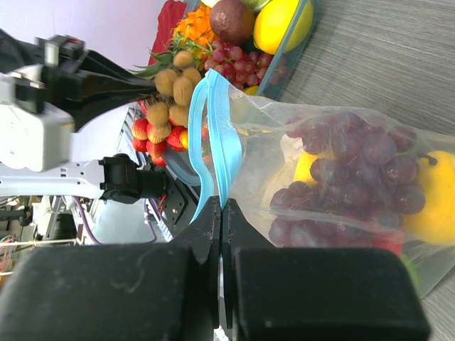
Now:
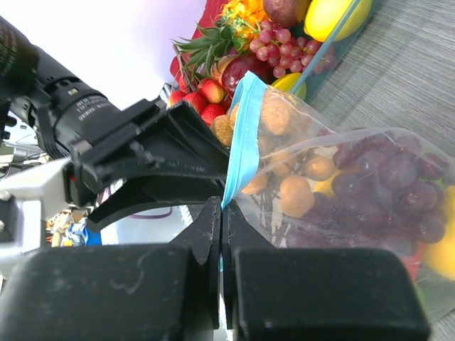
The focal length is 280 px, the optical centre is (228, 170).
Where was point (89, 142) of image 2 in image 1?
moved
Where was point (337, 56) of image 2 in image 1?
[289, 66]
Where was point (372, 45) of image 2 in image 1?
[320, 53]
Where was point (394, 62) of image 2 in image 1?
[343, 67]
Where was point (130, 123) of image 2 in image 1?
moved
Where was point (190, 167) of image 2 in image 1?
moved
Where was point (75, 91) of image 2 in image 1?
moved
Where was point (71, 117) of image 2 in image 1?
moved
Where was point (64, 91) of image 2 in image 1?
moved
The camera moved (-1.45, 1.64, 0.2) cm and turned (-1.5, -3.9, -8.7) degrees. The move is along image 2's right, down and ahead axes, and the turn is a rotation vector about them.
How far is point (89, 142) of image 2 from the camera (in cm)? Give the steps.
In image 1: it moved, so can't triangulate
Depth by eye ≈ 17.3 cm
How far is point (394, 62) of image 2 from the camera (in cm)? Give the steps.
In image 1: (343, 67)
Lens distortion: small
With the camera's turn undone = (343, 67) rotated by (1.5, 3.9, 8.7) degrees = (383, 76)
Parallax in y = 76 − 62 = 14 px
Pixels from centre = 76 − 170 = -94 px
Depth = (focal length × move down − pixels from centre × move ahead) ÷ parallax = (280 × 1.64 − (-94) × 0.2) ÷ 14 = (459.2 − (-18.8)) ÷ 14 = 478 ÷ 14 = 34.1 cm
